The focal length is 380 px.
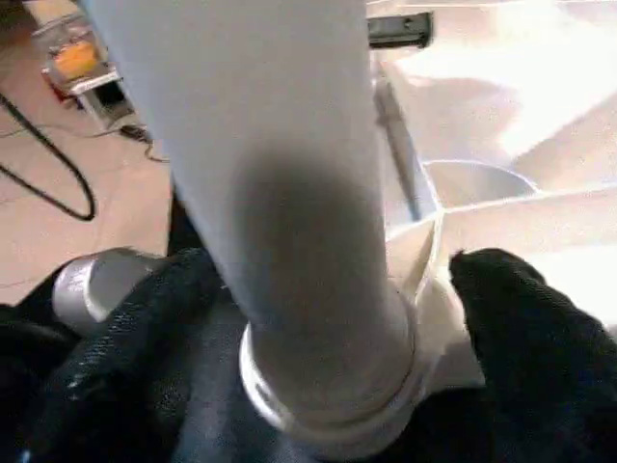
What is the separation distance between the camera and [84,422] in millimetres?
53

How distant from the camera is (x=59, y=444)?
0.169ft

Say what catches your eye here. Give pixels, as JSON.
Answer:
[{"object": "leg", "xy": [288, 192]}]

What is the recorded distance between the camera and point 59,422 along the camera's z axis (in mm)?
52
